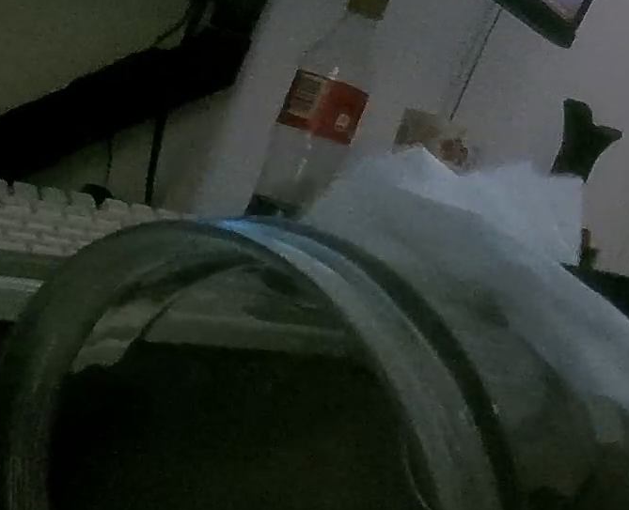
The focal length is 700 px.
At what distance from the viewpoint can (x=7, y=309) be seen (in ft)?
0.899

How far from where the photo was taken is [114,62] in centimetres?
55.8

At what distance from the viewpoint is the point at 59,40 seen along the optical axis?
1.739ft

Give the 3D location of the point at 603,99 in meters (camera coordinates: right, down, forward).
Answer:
(0.395, -0.239, 0.936)

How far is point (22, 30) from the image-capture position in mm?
509

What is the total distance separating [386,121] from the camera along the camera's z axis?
2.456 feet

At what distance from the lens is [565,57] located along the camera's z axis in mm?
865

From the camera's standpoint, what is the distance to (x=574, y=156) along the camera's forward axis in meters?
0.732

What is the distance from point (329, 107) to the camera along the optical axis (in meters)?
0.527

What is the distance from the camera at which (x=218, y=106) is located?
0.631 meters
